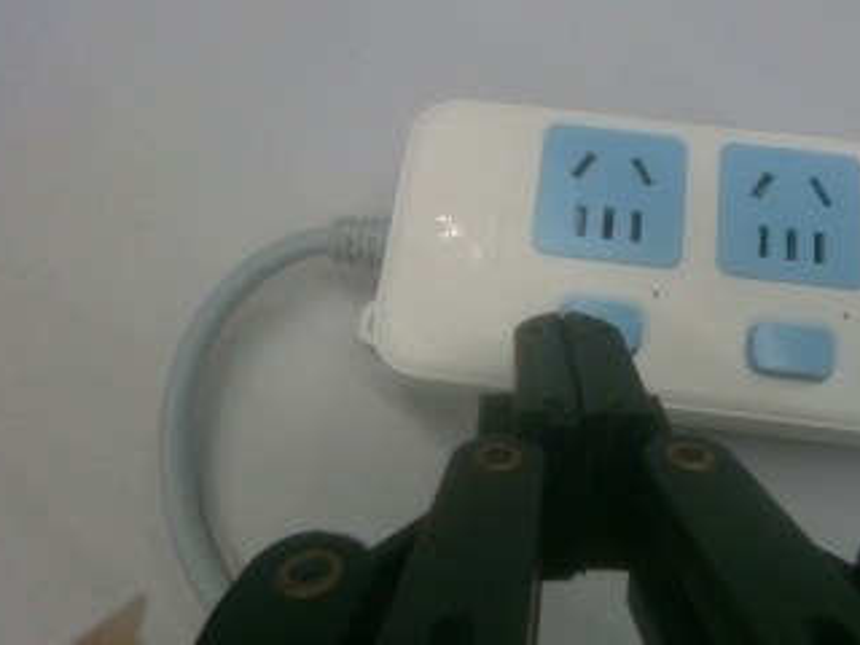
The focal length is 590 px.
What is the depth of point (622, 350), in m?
0.091
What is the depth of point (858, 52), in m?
0.182
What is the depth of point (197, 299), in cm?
16.1
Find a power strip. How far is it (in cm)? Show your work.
Position in the image: (831, 286)
Opposite edges: (720, 427), (753, 133)
Apparent span = √((753 − 720)² + (427 − 133)²) = 296 px
Physical span ≈ 7.1 cm
Depth = focal length × physical span / apparent span = 590 × 7.1 / 296 = 14.2 cm
